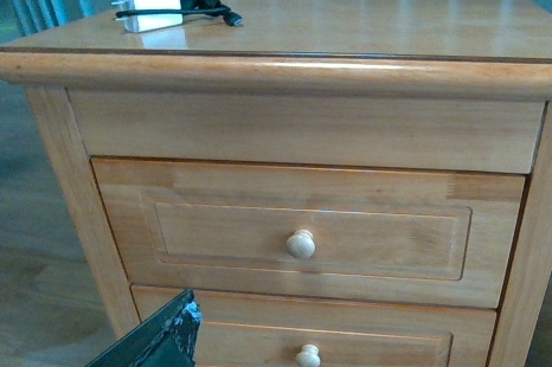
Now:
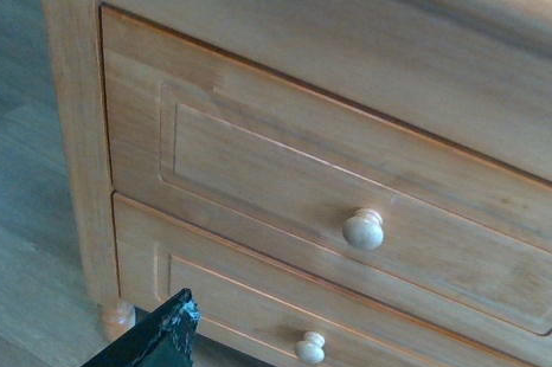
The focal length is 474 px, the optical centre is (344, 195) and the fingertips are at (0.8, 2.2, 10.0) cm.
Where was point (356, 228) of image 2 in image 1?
[294, 244]
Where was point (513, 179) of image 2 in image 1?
[375, 174]
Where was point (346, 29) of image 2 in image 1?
[237, 120]
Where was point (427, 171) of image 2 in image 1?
[323, 189]
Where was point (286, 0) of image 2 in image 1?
[197, 116]
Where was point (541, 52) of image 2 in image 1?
[348, 94]
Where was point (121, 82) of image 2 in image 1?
[115, 202]
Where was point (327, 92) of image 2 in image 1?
[241, 162]
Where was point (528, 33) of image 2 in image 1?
[331, 87]
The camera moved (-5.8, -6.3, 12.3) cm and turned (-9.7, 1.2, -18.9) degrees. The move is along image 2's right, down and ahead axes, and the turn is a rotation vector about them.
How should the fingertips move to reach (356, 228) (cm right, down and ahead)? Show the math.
In image 1: (294, 244)
Lens distortion: small
With the camera's turn undone = (294, 244) rotated by (9.7, -1.2, 18.9) degrees = (284, 144)
Parallax in y = 144 - 228 = -84 px
Pixels from centre = 144 - 195 = -51 px
Depth = (focal length × move down - pixels from centre × move ahead) / parallax = (474 × (-6.3) - (-51) × 12.3) / (-84) = (-2986.2 - (-627.3)) / (-84) = -2358.9 / (-84) = 28.1 cm
Right of the camera = (x - centre x) × depth / focal length = (356 - 344) × 28.1 / 474 = 0.7 cm
Down from the camera = (y - centre y) × depth / focal length = (228 - 195) × 28.1 / 474 = 2.0 cm
From the fingertips = (right, down, depth) - fingertips = (0.7, 2.0, 28.1) - (0.8, 2.2, 10.0) = (-0.1, -0.2, 18.1) cm
Would closing now pinch that exact spot? no
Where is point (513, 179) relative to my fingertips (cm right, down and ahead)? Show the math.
In image 1: (375, 174)
Lens distortion: small
With the camera's turn undone = (375, 174) rotated by (9.7, -1.2, 18.9) degrees = (384, 104)
Parallax in x = 384 - 513 = -129 px
Pixels from centre = 384 - 344 = 40 px
Depth = (focal length × move right - pixels from centre × move ahead) / parallax = (474 × (-5.8) - 40 × 12.3) / (-129) = (-2749.2 - 492) / (-129) = -3241.2 / (-129) = 25.1 cm
Right of the camera = (x - centre x) × depth / focal length = (513 - 344) × 25.1 / 474 = 8.9 cm
Down from the camera = (y - centre y) × depth / focal length = (179 - 195) × 25.1 / 474 = -0.8 cm
From the fingertips = (right, down, depth) - fingertips = (8.9, -0.8, 25.1) - (0.8, 2.2, 10.0) = (8.1, -3.0, 15.1) cm
Would closing now pinch that exact spot? no
